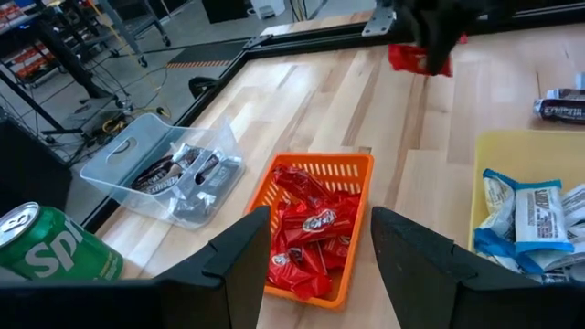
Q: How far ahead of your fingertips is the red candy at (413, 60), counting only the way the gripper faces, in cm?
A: 28.1 cm
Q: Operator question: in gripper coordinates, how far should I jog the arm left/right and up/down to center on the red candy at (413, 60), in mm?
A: right by 131 mm, then up by 55 mm
